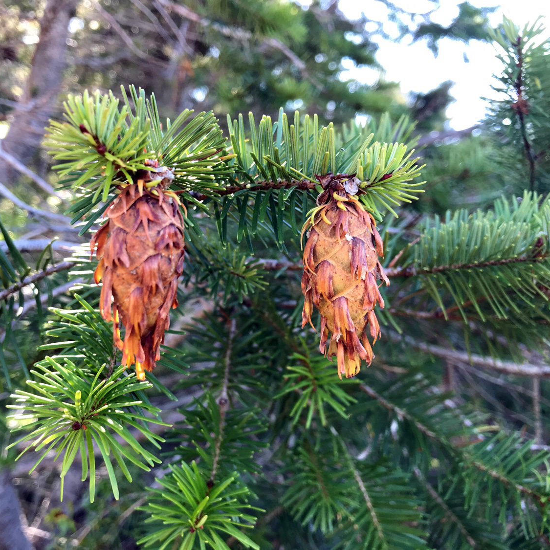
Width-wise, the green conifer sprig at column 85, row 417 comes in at 51 mm.
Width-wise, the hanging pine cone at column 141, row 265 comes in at 26 mm.
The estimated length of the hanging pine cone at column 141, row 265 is 67 mm.
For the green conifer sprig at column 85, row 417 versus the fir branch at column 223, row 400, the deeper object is the fir branch.
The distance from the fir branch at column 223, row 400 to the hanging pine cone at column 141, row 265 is 118 mm.
